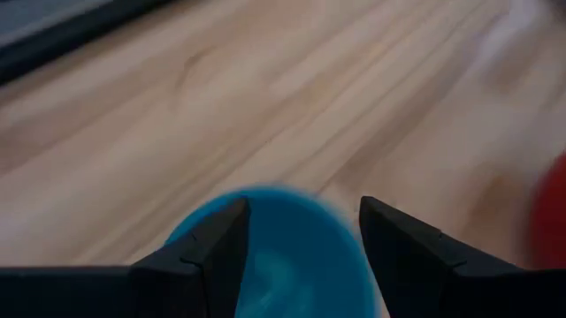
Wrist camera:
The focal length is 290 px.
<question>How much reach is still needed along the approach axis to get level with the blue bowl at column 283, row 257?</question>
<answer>The blue bowl at column 283, row 257 is 4.3 inches ahead.</answer>
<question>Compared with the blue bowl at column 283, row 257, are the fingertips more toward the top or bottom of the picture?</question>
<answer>The fingertips are nearer the top of the picture than the blue bowl at column 283, row 257.</answer>
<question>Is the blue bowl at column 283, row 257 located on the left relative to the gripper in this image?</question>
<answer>yep</answer>
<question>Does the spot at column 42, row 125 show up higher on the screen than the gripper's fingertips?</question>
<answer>Yep.</answer>
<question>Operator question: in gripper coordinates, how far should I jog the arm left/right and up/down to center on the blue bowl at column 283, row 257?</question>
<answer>Go 0.5 inches left and 4.2 inches down.</answer>
